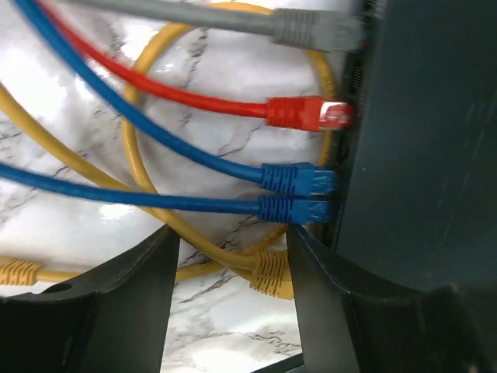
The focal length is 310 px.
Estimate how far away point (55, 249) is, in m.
0.151
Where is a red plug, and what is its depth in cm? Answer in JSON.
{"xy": [307, 113], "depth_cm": 12.0}
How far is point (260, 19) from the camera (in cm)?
10.7
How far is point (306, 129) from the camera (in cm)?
12.3
